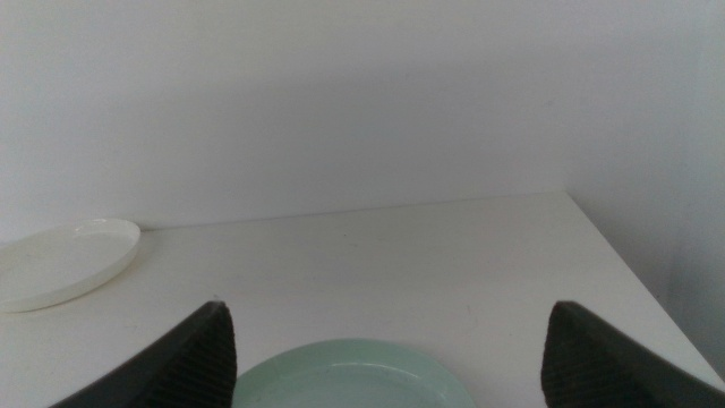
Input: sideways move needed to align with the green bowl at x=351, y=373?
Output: left: 1.3 centimeters
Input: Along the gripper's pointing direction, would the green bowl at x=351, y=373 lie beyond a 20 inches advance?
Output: no
